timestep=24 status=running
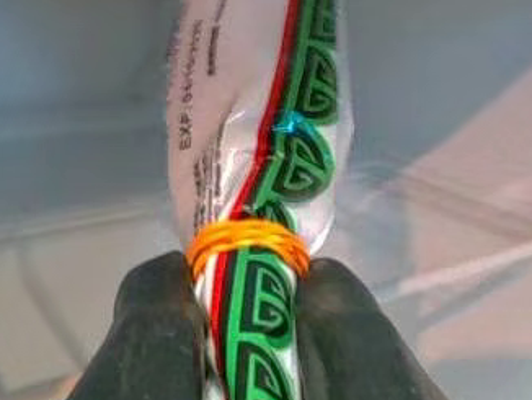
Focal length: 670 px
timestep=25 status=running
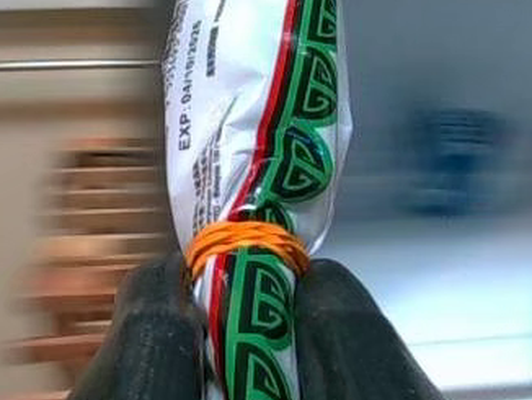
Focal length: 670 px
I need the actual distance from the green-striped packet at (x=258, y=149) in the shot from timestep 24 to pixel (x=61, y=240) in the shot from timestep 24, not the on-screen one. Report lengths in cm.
Approx. 17 centimetres.
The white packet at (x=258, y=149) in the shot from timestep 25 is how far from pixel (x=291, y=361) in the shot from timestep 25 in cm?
Approx. 3 centimetres.
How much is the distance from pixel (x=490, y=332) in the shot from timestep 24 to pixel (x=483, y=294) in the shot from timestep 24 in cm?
Approx. 2 centimetres.
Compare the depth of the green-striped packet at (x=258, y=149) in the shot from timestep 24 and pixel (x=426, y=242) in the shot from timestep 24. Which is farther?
Pixel (x=426, y=242) in the shot from timestep 24.
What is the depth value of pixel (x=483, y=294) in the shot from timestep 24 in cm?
Approx. 30 centimetres.
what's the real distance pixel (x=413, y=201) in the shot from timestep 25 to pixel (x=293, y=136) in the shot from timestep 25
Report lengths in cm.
Approx. 35 centimetres.
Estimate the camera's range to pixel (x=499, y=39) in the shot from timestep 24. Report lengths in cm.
Approx. 27 centimetres.
